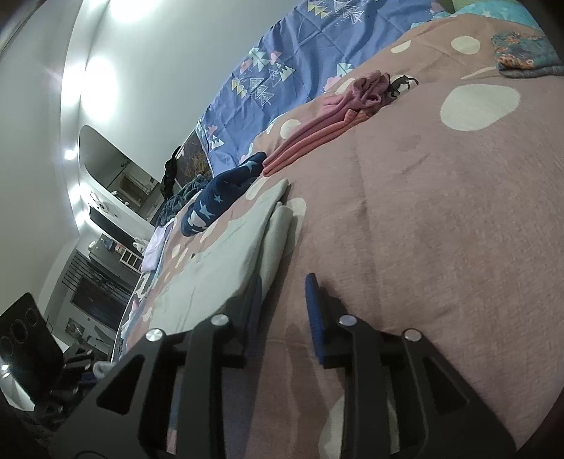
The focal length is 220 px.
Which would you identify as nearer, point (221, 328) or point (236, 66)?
point (221, 328)

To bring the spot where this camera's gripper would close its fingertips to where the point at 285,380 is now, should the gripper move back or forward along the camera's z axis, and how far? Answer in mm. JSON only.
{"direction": "back", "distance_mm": 35}

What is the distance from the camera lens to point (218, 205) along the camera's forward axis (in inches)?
20.12

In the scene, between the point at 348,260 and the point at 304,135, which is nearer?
the point at 348,260

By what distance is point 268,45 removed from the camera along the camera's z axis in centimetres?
76.0

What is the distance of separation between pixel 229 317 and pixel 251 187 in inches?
12.84

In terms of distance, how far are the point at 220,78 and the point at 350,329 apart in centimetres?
137.8

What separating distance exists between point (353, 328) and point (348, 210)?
0.081 m

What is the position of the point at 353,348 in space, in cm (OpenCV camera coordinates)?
(2.4, 4.2, 6.1)

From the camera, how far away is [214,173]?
119.1 cm

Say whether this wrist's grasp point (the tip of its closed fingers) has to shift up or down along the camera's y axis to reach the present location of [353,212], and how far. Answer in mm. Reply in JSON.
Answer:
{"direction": "up", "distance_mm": 43}

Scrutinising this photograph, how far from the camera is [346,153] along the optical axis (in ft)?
0.606

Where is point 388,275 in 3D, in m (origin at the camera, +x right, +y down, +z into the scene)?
(0.046, 0.022, 0.084)

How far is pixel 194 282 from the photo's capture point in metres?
0.323

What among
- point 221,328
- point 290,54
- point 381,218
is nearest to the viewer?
point 221,328

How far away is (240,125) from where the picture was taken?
105.2cm

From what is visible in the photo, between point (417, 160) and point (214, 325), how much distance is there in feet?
0.419

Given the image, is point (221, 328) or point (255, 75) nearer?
point (221, 328)

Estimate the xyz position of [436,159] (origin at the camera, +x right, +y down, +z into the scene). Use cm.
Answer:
(7.9, -3.3, 8.6)

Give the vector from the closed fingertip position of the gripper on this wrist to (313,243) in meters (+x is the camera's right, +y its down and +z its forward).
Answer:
(0.020, -0.023, 0.017)

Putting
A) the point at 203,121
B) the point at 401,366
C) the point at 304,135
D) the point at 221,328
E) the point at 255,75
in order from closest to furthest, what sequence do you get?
1. the point at 401,366
2. the point at 221,328
3. the point at 304,135
4. the point at 255,75
5. the point at 203,121

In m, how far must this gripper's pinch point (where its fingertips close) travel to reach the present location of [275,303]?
0.022

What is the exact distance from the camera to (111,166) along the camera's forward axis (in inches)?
115.18

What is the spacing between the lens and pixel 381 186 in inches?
4.57

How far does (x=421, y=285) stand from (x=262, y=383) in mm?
102

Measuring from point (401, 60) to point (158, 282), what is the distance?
1.099m

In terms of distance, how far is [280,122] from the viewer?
0.630 metres
